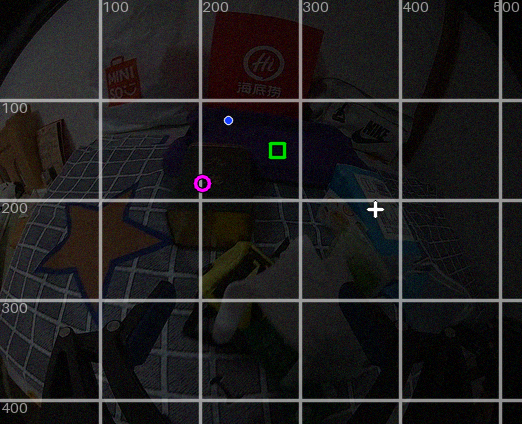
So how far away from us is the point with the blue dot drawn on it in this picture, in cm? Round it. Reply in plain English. Measured from the camera, the point with the blue dot drawn on it is 39 centimetres away.
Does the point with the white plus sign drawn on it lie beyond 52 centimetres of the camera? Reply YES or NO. NO
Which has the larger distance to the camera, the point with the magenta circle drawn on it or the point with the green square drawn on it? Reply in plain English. Between the point with the green square drawn on it and the point with the magenta circle drawn on it, the one that lies farther from the camera is the point with the green square drawn on it.
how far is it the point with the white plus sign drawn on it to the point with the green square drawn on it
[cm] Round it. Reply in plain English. Going straight from the point with the white plus sign drawn on it to the point with the green square drawn on it covers 22 centimetres.
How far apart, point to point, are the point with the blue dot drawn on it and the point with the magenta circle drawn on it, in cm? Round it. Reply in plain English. Going straight from the point with the blue dot drawn on it to the point with the magenta circle drawn on it covers 28 centimetres.
